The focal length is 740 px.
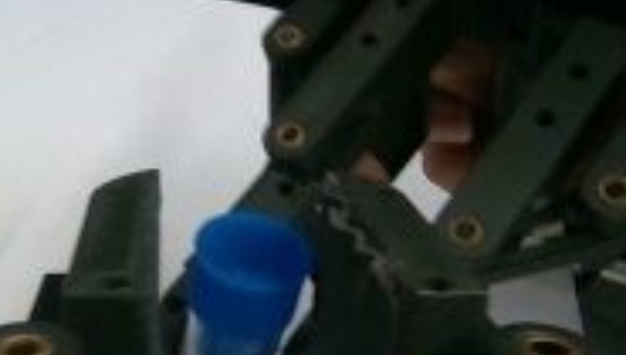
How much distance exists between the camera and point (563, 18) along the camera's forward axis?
0.148m

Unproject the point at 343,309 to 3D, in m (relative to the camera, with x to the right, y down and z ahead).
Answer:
(0.003, 0.016, 0.090)

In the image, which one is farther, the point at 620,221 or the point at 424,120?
the point at 424,120

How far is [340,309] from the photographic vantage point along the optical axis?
0.095 m

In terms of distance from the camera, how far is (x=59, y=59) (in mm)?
391

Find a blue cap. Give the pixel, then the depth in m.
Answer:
(241, 289), 0.099 m

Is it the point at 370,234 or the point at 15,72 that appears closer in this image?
the point at 370,234

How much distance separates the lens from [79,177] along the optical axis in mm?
323

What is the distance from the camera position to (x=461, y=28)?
0.162 meters

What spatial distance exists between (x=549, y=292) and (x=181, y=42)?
0.784ft

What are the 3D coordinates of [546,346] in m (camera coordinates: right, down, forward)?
(0.022, 0.016, 0.075)

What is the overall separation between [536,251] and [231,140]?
0.854ft

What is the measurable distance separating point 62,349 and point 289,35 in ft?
0.321

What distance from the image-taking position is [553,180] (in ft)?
0.412

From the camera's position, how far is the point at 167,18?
1.472 ft

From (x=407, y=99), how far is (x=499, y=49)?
0.068ft

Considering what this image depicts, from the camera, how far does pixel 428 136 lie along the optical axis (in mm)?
196

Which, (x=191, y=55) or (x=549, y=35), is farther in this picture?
(x=191, y=55)
